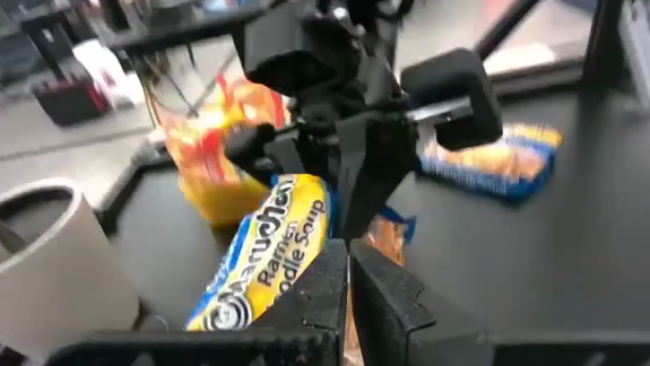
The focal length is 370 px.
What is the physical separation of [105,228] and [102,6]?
28.88 inches

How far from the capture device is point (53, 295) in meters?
0.274

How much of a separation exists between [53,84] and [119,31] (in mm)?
3197

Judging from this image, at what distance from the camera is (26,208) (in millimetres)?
331

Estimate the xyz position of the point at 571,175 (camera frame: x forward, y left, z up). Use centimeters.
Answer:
(38.9, -25.8, 0.8)

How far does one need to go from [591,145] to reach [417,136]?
1.040ft

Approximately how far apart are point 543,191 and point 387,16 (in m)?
0.250

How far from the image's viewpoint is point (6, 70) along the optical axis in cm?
438.1

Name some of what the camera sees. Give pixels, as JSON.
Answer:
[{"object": "packet", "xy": [277, 250]}]

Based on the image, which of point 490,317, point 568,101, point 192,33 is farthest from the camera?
point 192,33

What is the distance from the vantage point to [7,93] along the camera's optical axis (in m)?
4.641

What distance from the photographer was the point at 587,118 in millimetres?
465

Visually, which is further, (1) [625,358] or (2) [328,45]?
(2) [328,45]

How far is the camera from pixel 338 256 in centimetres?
9.0

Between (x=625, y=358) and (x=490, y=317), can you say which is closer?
(x=625, y=358)

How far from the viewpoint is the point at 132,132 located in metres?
3.019

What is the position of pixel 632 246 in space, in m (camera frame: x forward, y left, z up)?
(0.310, -0.257, -0.053)

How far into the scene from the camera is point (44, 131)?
348.8cm
